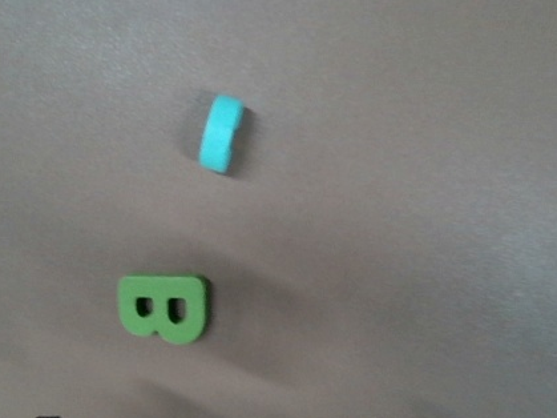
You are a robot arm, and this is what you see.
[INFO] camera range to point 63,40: 17.8 cm
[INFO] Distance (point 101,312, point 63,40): 9.7 cm
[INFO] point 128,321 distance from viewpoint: 17.9 cm
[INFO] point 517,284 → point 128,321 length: 13.9 cm
